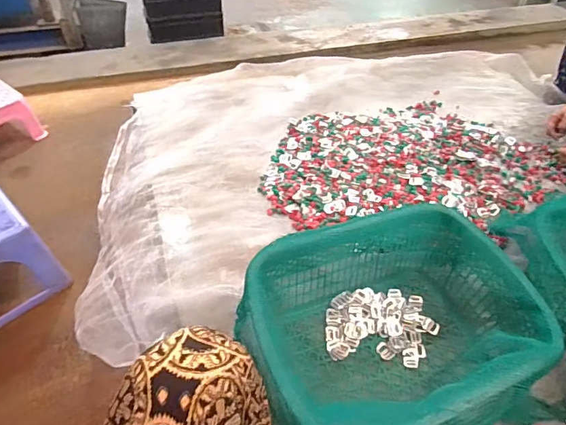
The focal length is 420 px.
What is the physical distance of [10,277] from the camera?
40.67 inches

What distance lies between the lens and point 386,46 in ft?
6.554

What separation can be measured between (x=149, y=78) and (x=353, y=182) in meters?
1.029

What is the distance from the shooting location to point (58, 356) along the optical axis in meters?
0.936

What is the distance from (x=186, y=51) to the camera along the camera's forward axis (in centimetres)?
186.7

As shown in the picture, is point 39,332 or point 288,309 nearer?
point 288,309

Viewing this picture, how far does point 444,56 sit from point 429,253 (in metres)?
1.023

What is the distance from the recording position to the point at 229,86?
4.510 ft

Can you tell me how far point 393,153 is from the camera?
1.111 m

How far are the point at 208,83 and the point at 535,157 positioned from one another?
105.8 centimetres

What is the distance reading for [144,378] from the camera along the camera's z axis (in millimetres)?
341

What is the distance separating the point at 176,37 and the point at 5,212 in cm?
146.8

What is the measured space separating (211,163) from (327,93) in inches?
20.82

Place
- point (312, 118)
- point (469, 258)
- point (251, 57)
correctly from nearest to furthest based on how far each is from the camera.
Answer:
point (469, 258), point (312, 118), point (251, 57)

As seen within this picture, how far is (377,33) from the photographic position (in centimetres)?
203.5

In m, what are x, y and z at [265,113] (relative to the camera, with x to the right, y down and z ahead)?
(-0.052, -0.319, 1.315)

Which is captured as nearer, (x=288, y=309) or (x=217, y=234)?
(x=288, y=309)

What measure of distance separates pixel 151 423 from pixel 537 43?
276.3 centimetres

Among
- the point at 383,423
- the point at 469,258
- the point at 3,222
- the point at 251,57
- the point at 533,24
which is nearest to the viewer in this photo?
the point at 383,423

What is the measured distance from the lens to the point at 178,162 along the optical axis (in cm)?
109.3

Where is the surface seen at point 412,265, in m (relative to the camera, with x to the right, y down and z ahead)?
(0.278, 0.110, 0.895)

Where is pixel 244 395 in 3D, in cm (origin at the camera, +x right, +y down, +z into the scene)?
(-3.0, 14.6, 36.0)
